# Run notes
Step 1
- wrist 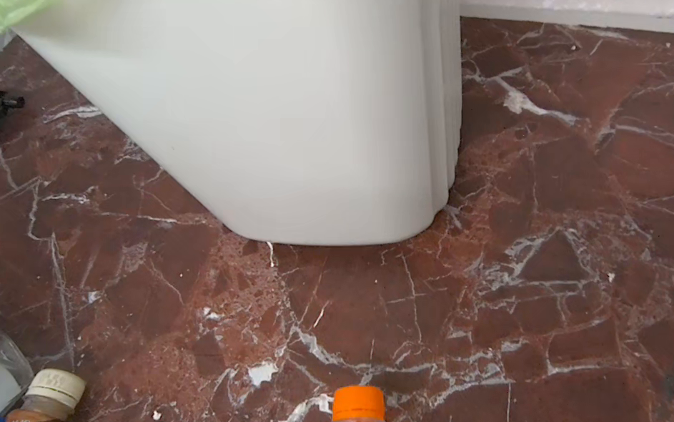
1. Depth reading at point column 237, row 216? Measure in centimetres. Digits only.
37
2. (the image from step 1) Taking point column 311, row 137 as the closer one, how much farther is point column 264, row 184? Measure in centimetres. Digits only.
5
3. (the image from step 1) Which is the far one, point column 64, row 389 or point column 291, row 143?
point column 64, row 389
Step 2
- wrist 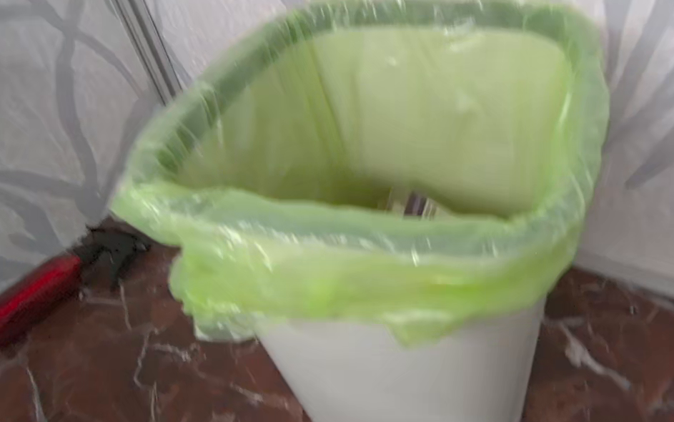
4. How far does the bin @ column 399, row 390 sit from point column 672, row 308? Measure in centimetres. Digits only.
35
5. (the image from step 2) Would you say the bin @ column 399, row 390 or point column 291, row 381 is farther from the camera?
point column 291, row 381
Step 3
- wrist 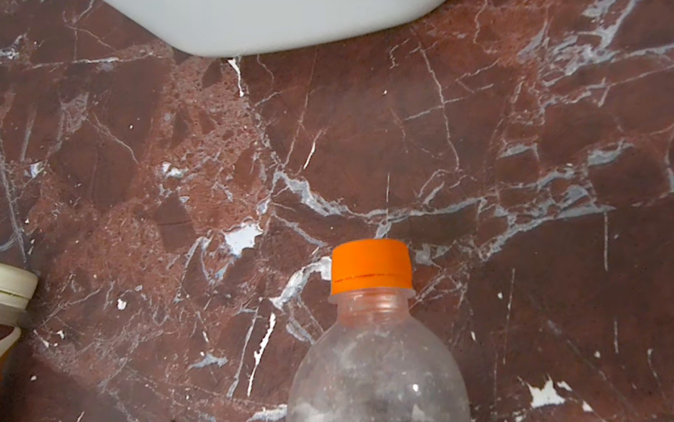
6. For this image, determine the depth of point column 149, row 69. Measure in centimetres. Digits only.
32
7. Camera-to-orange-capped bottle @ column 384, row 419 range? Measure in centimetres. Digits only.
14
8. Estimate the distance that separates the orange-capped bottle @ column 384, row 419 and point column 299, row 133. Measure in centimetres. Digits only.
15
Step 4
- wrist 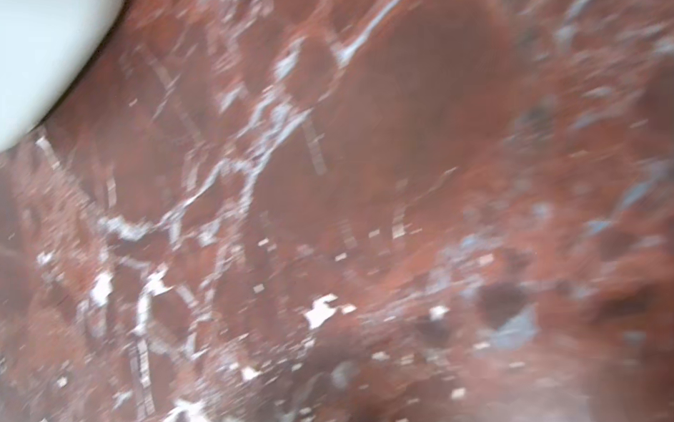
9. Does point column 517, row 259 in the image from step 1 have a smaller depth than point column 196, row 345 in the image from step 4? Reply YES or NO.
NO
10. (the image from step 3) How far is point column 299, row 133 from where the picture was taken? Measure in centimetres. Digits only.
26
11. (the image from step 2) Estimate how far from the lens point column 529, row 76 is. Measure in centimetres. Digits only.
35
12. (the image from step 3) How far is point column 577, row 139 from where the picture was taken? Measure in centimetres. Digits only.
19
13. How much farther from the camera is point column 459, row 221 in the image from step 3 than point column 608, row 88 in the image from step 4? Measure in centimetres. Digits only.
9
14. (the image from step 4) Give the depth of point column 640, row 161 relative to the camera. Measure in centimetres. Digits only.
12
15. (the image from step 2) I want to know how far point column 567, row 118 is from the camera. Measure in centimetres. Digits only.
25
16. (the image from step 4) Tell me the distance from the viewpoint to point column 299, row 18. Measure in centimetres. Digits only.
18
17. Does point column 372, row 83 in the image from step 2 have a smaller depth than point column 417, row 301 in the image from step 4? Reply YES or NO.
NO
